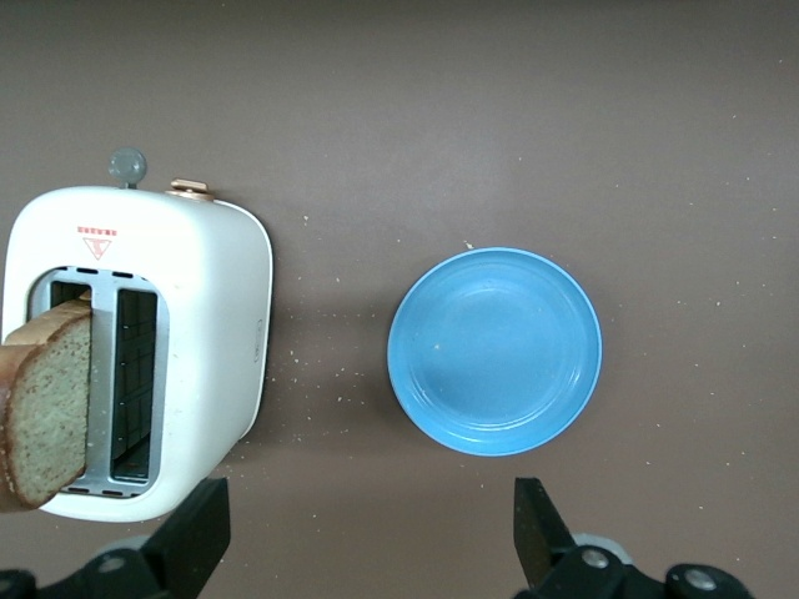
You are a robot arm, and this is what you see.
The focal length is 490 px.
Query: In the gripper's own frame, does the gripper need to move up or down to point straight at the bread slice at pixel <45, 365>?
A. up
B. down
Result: A. up
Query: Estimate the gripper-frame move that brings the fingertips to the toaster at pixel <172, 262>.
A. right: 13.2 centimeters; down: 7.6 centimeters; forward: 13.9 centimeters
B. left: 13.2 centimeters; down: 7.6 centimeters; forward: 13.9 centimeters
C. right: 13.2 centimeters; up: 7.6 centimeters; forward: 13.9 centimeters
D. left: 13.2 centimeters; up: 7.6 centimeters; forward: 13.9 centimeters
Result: D. left: 13.2 centimeters; up: 7.6 centimeters; forward: 13.9 centimeters
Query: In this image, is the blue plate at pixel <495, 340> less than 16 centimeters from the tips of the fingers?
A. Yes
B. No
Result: B. No
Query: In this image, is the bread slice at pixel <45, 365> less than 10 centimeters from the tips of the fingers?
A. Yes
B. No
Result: B. No
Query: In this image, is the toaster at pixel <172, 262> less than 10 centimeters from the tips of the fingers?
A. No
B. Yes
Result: A. No
